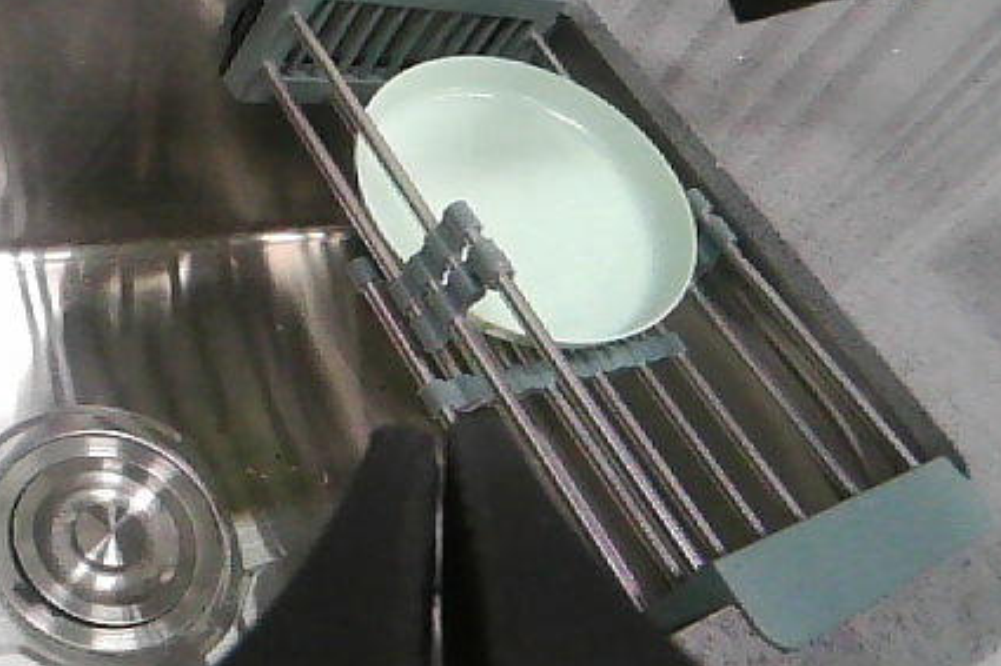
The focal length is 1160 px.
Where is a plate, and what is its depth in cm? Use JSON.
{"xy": [559, 175], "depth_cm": 61.5}
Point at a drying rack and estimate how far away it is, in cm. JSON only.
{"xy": [637, 500], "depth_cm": 43.1}
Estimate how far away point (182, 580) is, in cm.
53.1
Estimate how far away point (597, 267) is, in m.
0.581
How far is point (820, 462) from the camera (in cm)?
55.2
